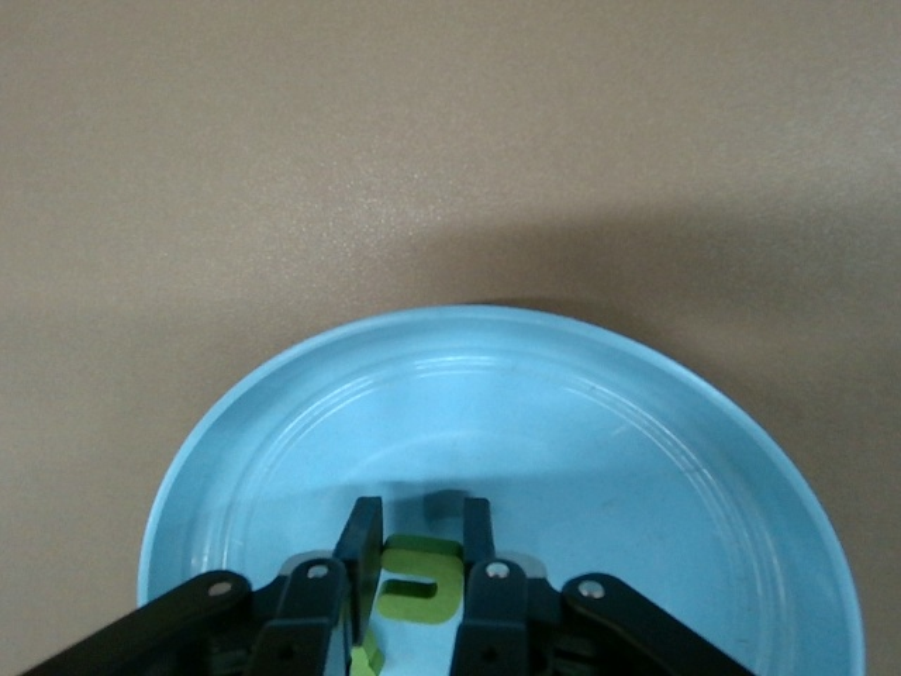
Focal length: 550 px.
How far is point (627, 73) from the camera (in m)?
0.144
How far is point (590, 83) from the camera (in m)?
0.146
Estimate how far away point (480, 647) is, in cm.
8.7
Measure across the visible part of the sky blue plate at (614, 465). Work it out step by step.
Real size ≈ 16.4 cm
Opposite edges: (188, 439), (823, 512)
Size in the image = √((823 - 188)² + (512 - 439)²) = 639 px
